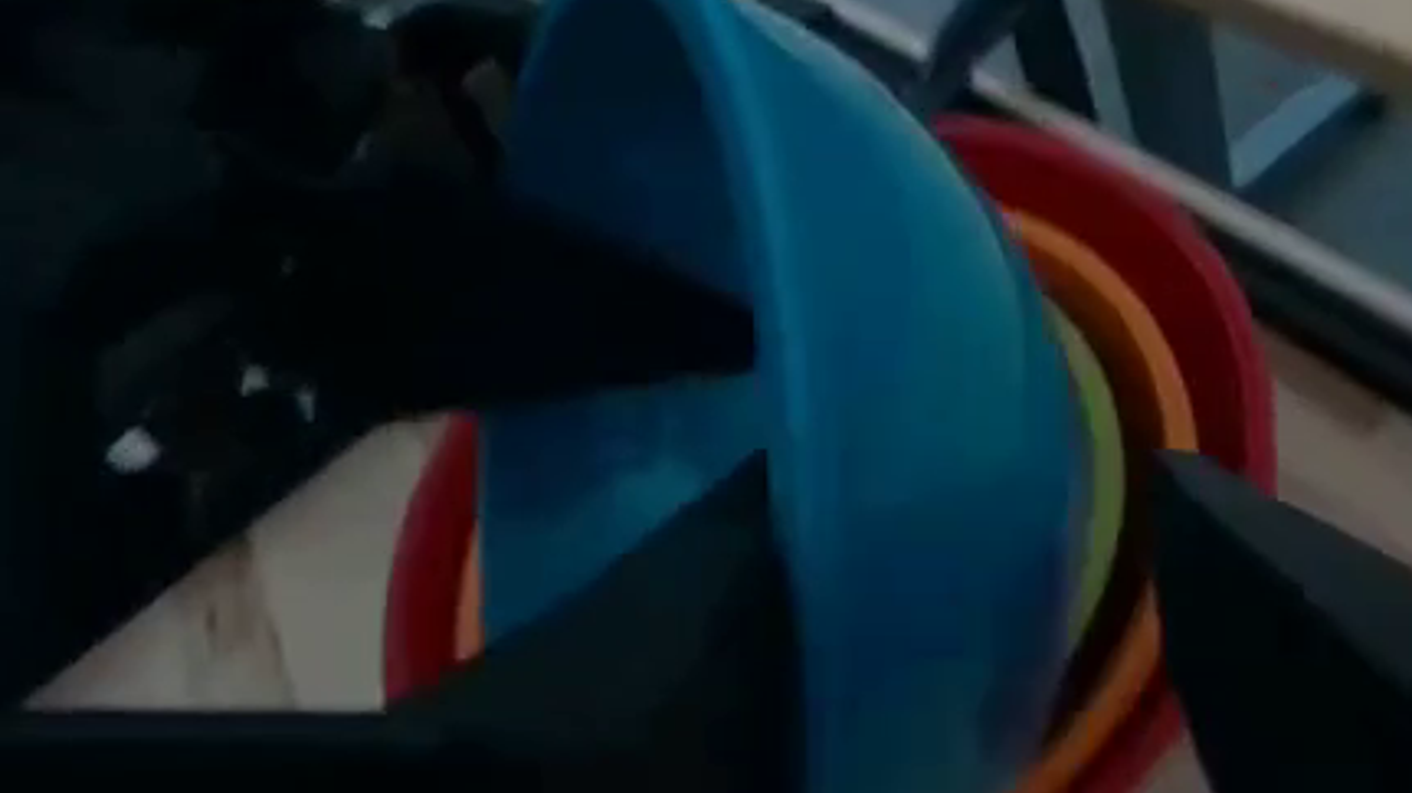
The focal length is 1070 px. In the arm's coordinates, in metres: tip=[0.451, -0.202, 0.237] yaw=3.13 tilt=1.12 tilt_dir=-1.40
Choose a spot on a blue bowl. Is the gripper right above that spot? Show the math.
Blue bowl: pixel (827, 204)
Going straight down, the gripper lands at: (969, 490)
Error right in the image: about -0.003 m
Error up in the image: about 0.009 m
Image right, in the arm's axes = (cos(yaw), sin(yaw)) = (cos(3.13), sin(3.13)) = (-1.000, 0.012)
Image up, in the arm's axes = (-sin(yaw), cos(yaw)) = (-0.012, -1.000)
Move = error right * image right + error up * image up = -0.003 * (-1.000, 0.012) + 0.009 * (-0.012, -1.000) = (0.003, -0.009) m
New position = tip + move = (0.451, -0.202) + (0.003, -0.009) = (0.454, -0.211) m
Length of the move = sqrt(0.003^2 + (-0.009)^2) = 0.009 m
Lined up (within 0.02 m)? 0.009 < 0.02, so yes
